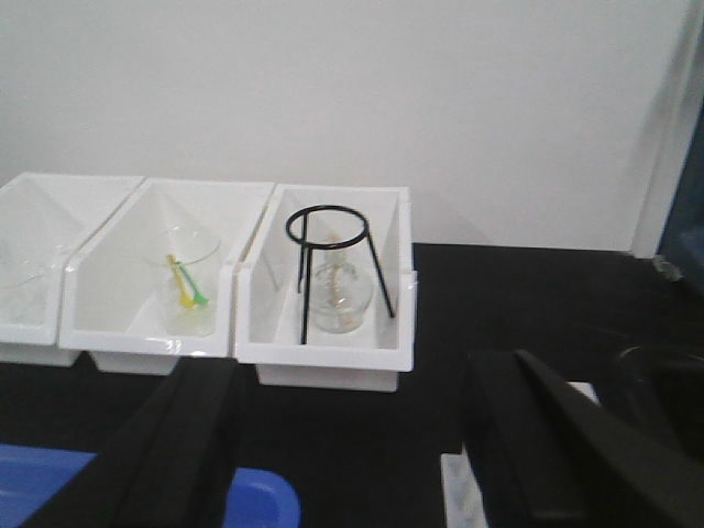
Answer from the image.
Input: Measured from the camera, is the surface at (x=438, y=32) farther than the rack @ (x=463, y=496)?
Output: Yes.
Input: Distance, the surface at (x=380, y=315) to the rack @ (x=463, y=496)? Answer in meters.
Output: 0.223 meters.
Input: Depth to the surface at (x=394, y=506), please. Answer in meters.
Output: 0.417 meters.
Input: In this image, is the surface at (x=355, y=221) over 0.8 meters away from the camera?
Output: No.
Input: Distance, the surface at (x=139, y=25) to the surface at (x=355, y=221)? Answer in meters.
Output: 0.340 meters.
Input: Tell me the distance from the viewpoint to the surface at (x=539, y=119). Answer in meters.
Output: 0.632 meters.
